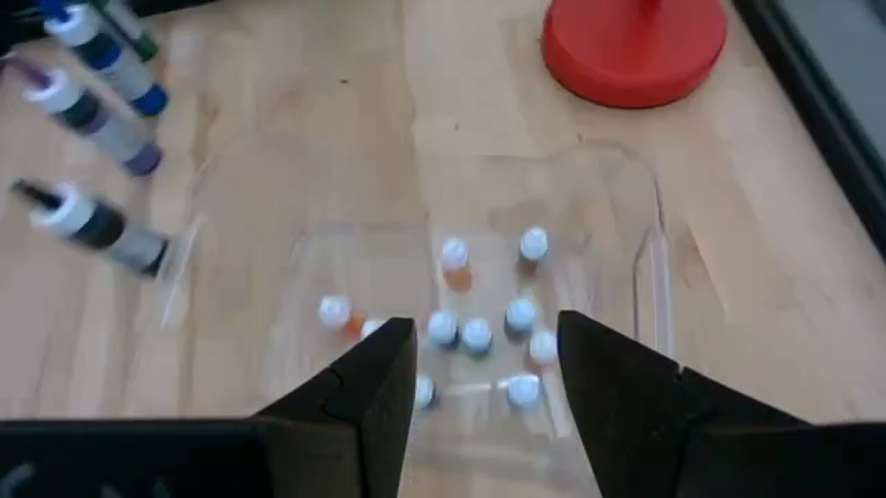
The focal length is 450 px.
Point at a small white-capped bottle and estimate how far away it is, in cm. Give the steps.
Pixel: (453, 253)
Edges: (451, 238), (459, 291)
Size in the image = √((459 − 451)² + (291 − 238)²) = 54 px
True size ≈ 4.0 cm
Depth = focal length × true size ÷ size in the image = 450 × 4.0 ÷ 54 = 33.3 cm
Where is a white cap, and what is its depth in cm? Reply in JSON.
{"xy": [533, 241], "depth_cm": 31.3}
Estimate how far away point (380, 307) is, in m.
0.33
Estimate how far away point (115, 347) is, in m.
0.34
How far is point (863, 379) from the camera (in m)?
0.27
